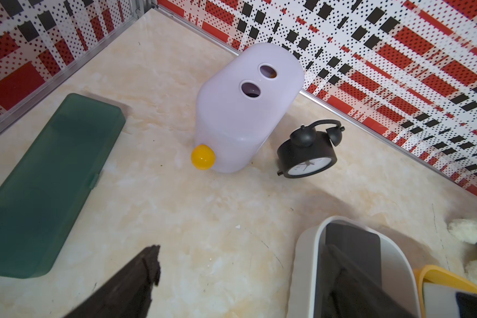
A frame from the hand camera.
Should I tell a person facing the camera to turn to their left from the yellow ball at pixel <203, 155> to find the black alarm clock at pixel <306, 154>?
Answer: yes
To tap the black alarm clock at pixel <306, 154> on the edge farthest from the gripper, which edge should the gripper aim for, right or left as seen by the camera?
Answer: right
